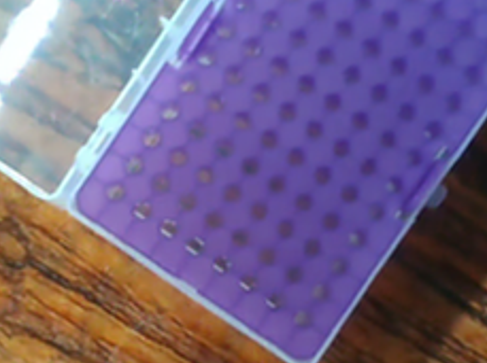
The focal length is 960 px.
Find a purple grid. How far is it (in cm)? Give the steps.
Location: (283, 149)
Endpoints: (204, 31), (431, 188)
Size in the image = sqrt((431 - 204)^2 + (188 - 31)^2) = 276 px
Physical size: about 7.5 cm
Distance = focal length * physical size / size in the image = 960 * 7.5 / 276 = 26.1 cm
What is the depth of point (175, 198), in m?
0.263
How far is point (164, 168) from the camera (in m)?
0.262
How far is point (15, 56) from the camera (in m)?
0.304
